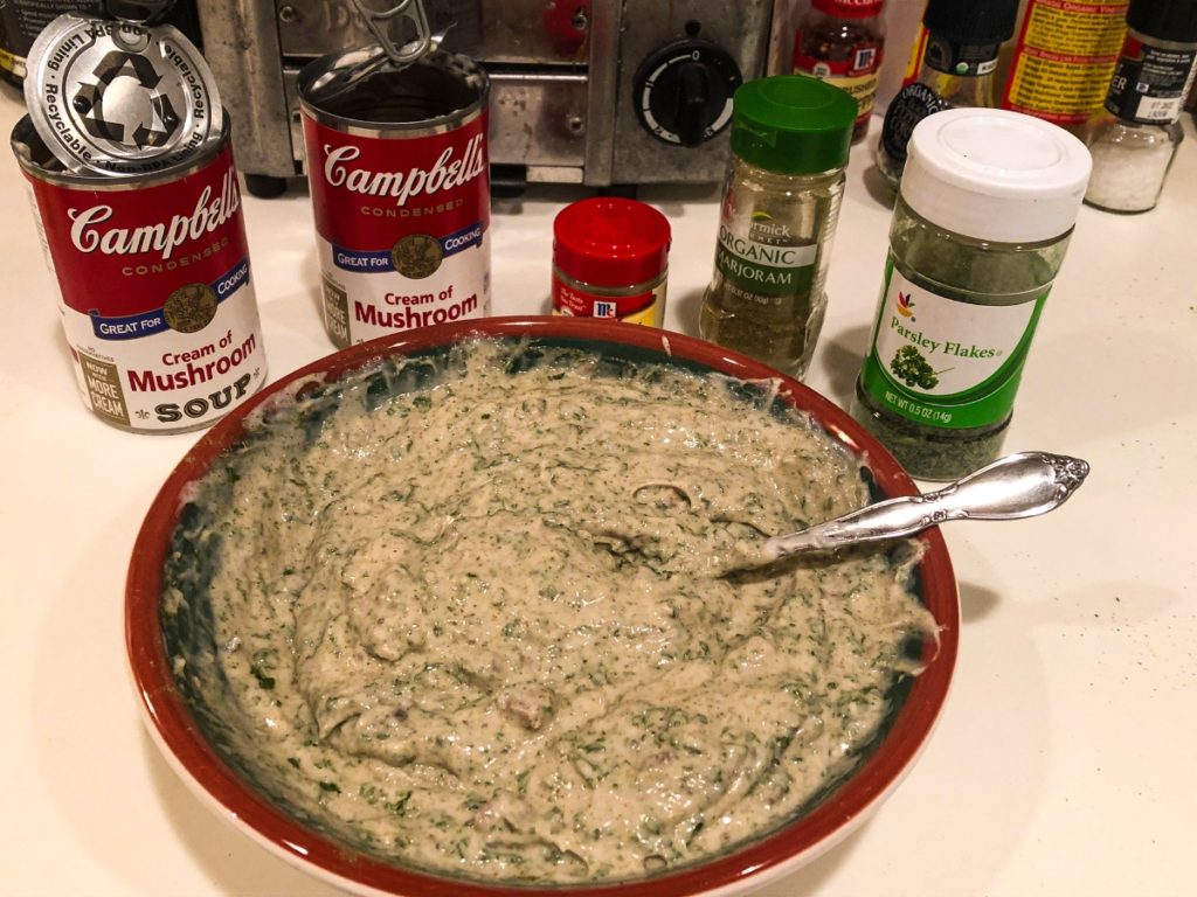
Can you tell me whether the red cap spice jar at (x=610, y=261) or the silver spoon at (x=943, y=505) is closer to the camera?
Pretty sure it's the silver spoon.
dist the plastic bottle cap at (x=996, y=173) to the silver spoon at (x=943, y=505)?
0.106 metres
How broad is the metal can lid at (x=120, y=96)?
Roughly 0.063 metres.
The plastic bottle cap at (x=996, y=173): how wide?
0.057 metres wide.
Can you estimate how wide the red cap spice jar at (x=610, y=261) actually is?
It measures about 0.044 metres.
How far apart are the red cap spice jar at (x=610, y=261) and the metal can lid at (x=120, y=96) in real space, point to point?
My estimate is 0.175 metres.
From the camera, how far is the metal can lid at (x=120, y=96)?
Depth: 0.570 metres.
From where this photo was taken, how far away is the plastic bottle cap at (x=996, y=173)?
0.562 metres, roughly.
